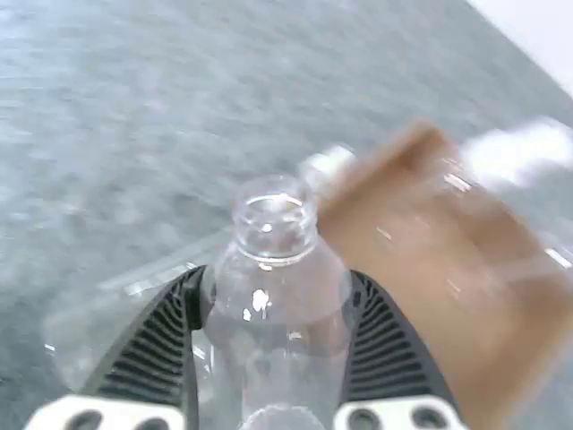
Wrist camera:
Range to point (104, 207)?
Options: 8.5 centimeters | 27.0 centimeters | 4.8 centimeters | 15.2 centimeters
27.0 centimeters
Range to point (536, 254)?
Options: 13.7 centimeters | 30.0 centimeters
30.0 centimeters
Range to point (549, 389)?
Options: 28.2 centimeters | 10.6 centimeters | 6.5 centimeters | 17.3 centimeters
28.2 centimeters
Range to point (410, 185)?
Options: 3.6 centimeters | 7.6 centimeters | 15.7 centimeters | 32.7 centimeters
32.7 centimeters
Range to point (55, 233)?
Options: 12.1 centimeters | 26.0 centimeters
26.0 centimeters
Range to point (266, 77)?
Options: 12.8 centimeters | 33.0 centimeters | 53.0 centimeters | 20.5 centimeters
33.0 centimeters
